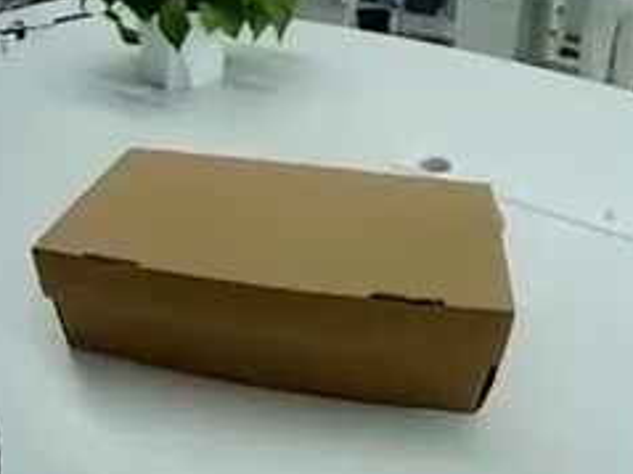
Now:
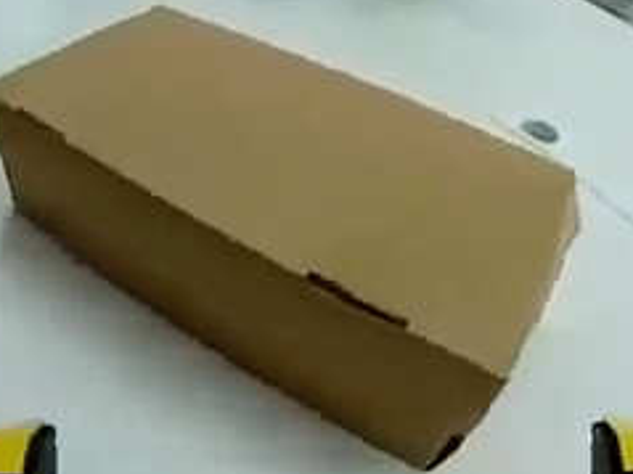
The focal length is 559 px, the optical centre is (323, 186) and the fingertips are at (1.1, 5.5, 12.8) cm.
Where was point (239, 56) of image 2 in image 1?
[212, 170]
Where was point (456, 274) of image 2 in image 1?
[452, 268]
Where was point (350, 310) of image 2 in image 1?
[402, 307]
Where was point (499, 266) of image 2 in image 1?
[475, 256]
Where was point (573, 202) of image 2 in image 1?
[496, 206]
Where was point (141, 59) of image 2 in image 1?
[148, 192]
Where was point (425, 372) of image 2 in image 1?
[459, 332]
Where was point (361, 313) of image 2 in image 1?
[410, 307]
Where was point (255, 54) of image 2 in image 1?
[220, 165]
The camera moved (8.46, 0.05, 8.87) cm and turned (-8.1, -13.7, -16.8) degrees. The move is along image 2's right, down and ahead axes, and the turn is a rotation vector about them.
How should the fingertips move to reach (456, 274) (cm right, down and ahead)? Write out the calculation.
In image 1: (452, 268)
Lens distortion: small
With the camera's turn undone = (452, 268) rotated by (8.1, 13.7, 16.8) degrees = (578, 249)
Parallax in x = 578 - 456 = 122 px
Pixels from centre = 578 - 323 = 255 px
Depth = (focal length * move right - pixels from centre * move ahead) / parallax = (559 * 8.46 - 255 * 8.87) / 122 = (4729.14 - 2261.85) / 122 = 2467.29 / 122 = 20.2 cm
Right of the camera: about 5.0 cm
Down from the camera: about 3.3 cm
Offset = (right, down, depth) - fingertips = (5.0, 3.3, 20.2) - (1.1, 5.5, 12.8) = (3.9, -2.2, 7.4) cm
Would the fingertips close on that exact spot? no
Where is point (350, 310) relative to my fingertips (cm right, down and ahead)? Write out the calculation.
In image 1: (402, 307)
Lens distortion: small
With the camera's turn undone = (402, 307) rotated by (8.1, 13.7, 16.8) degrees = (511, 270)
Parallax in x = 511 - 350 = 161 px
Pixels from centre = 511 - 323 = 188 px
Depth = (focal length * move right - pixels from centre * move ahead) / parallax = (559 * 8.46 - 188 * 8.87) / 161 = (4729.14 - 1667.56) / 161 = 3061.58 / 161 = 19.0 cm
Right of the camera = (x - centre x) * depth / focal length = (350 - 323) * 19.0 / 559 = 0.9 cm
Down from the camera = (y - centre y) * depth / focal length = (310 - 186) * 19.0 / 559 = 4.2 cm
Offset = (right, down, depth) - fingertips = (0.9, 4.2, 19.0) - (1.1, 5.5, 12.8) = (-0.2, -1.3, 6.2) cm
Would the fingertips close on that exact spot? no
